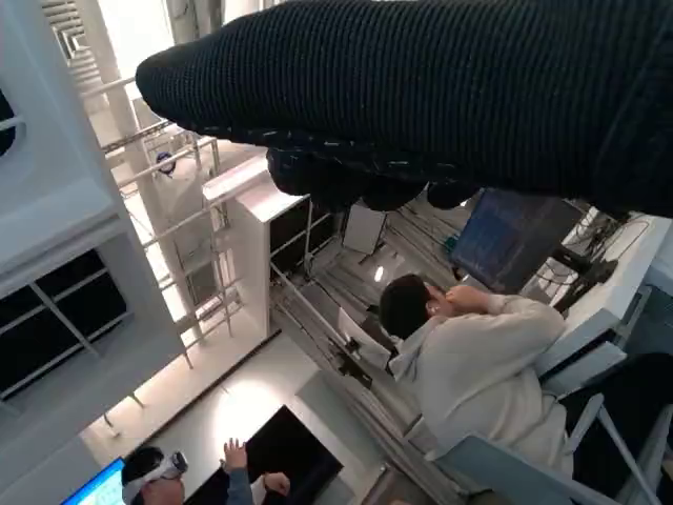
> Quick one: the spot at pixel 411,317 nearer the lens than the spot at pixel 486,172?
No.
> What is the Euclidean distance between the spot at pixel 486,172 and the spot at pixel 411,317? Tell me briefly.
Best guess: 1.237 meters.
